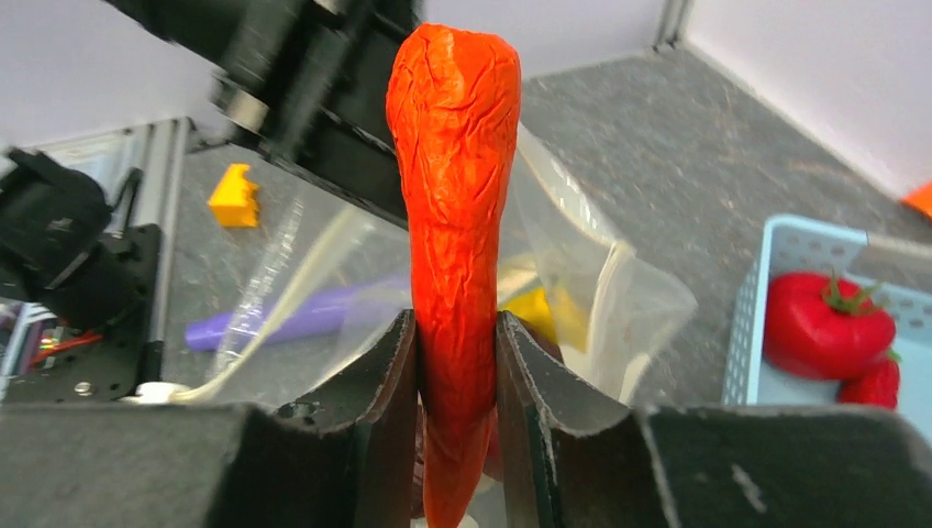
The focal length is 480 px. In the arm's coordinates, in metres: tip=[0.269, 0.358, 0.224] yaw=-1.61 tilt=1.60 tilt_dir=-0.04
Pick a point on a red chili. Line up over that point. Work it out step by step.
Red chili: at (454, 85)
Spot straight below the gripper: (458, 319)
Offset right in the image ~ 0.000 m
Offset up in the image ~ 0.018 m
Image right, in the arm's axes = (cos(yaw), sin(yaw)) = (cos(-1.61), sin(-1.61)) = (-0.039, -0.999)
Image up, in the arm's axes = (-sin(yaw), cos(yaw)) = (0.999, -0.039)
Move = offset right * image right + offset up * image up = 0.000 * (-0.039, -0.999) + 0.018 * (0.999, -0.039) = (0.018, -0.001) m
Goal = tip + move = (0.269, 0.358) + (0.018, -0.001) = (0.287, 0.357) m
Distance to move = sqrt(0.018**2 + (-0.001)**2) = 0.018 m
Already lined up (within 0.02 m)? 0.018 < 0.02, so yes
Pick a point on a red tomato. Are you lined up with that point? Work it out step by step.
Red tomato: at (830, 330)
Spot straight below the gripper: (458, 319)
Offset right in the image ~ 0.241 m
Offset up in the image ~ 0.086 m (measured in the arm's xy plane; from this camera angle, the point appears below the landing spot)
Image right, in the arm's axes = (cos(yaw), sin(yaw)) = (cos(-1.61), sin(-1.61)) = (-0.039, -0.999)
Image up, in the arm's axes = (-sin(yaw), cos(yaw)) = (0.999, -0.039)
Move = offset right * image right + offset up * image up = 0.241 * (-0.039, -0.999) + 0.086 * (0.999, -0.039) = (0.077, -0.244) m
Goal = tip + move = (0.269, 0.358) + (0.077, -0.244) = (0.346, 0.114) m
Distance to move = sqrt(0.077**2 + (-0.244)**2) = 0.256 m
Lined up (within 0.02 m)? 0.256 >= 0.02, so no
